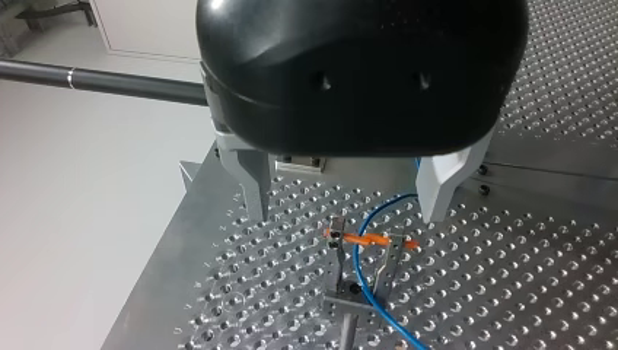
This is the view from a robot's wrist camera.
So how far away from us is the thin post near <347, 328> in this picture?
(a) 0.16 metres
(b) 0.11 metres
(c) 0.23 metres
c
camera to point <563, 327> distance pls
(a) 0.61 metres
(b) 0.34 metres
b
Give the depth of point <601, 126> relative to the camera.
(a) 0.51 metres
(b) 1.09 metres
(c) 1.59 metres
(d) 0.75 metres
a
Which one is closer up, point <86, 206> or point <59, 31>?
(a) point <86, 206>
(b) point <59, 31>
a
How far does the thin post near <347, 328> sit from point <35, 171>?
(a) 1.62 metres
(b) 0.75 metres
a
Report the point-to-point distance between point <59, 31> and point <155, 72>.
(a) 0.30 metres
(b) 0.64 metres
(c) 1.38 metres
b
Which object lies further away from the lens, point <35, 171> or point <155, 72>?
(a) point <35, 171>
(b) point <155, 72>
b
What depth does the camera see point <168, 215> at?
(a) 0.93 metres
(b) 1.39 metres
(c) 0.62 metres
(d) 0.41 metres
b
